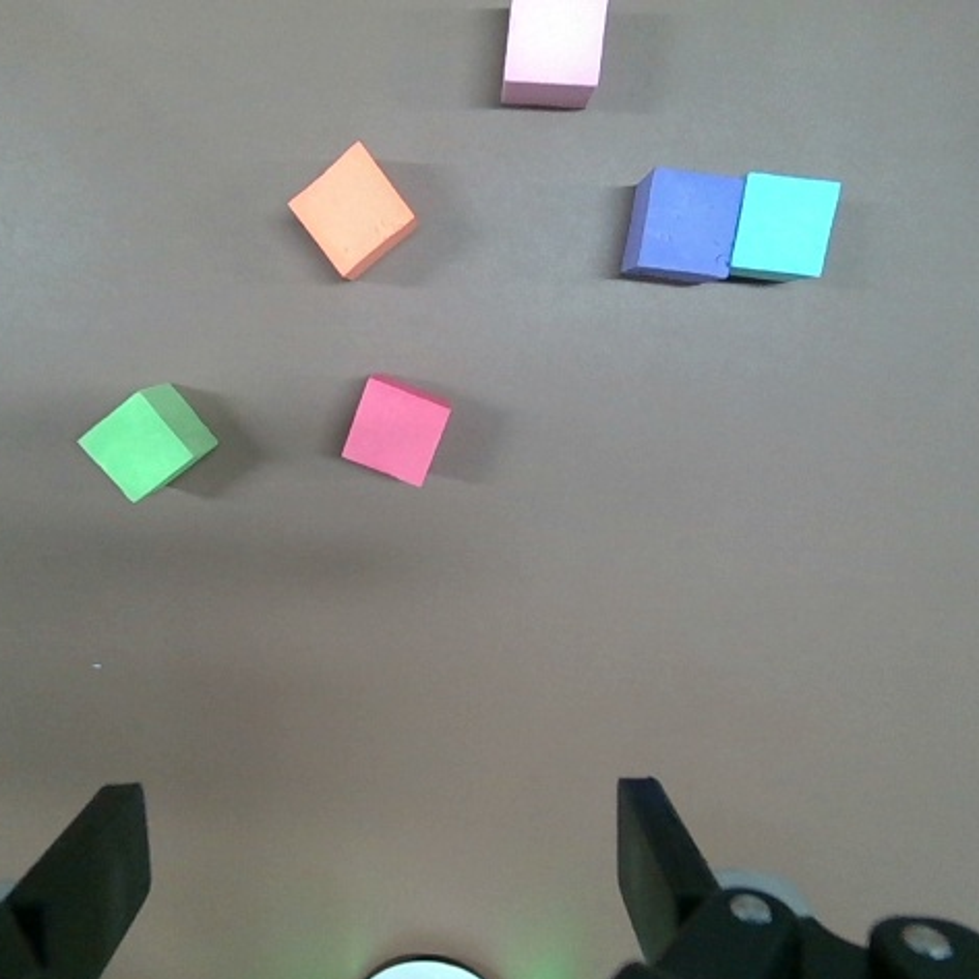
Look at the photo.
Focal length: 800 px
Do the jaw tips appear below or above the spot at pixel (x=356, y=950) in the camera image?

Above

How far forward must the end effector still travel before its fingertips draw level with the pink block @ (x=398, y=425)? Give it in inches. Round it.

16 in

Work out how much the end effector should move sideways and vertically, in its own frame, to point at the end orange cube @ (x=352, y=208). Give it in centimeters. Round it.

Left 4 cm; up 21 cm

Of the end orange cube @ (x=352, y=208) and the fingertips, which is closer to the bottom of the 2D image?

The fingertips

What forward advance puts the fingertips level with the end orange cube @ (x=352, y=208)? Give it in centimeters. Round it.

39 cm

